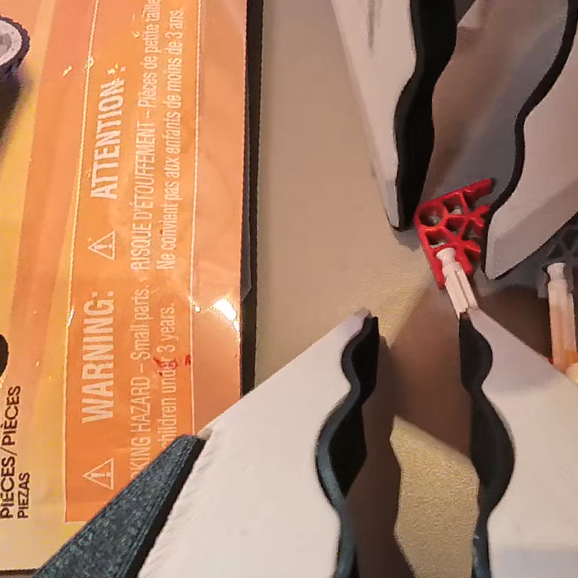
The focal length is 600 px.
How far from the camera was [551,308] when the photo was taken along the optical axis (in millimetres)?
143

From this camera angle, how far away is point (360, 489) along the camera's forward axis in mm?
147

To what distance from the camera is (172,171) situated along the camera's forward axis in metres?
0.178

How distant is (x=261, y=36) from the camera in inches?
8.14

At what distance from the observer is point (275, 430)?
0.096 meters

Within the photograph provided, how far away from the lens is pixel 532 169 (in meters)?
0.120

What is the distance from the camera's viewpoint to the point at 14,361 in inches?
6.81

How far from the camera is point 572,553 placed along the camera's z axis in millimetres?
64

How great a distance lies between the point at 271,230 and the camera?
0.593ft
